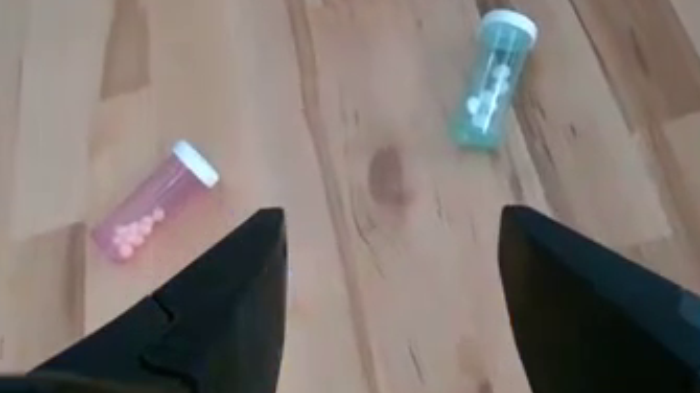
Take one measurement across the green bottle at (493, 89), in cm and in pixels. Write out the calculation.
Physical size ≈ 6.7 cm
Opposite edges: (480, 148), (513, 8)
Size in pixels = sqrt((513 - 480)^2 + (148 - 8)^2) = 144 px
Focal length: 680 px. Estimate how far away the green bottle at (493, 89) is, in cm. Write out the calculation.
Depth = focal length * physical size / size in pixels = 680 * 6.7 / 144 = 31.6 cm
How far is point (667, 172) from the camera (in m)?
0.289
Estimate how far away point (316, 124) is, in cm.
33.9
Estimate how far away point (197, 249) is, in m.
0.321
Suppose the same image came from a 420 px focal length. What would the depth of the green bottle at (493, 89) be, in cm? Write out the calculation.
Depth = focal length * physical size / size in pixels = 420 * 6.7 / 144 = 19.5 cm
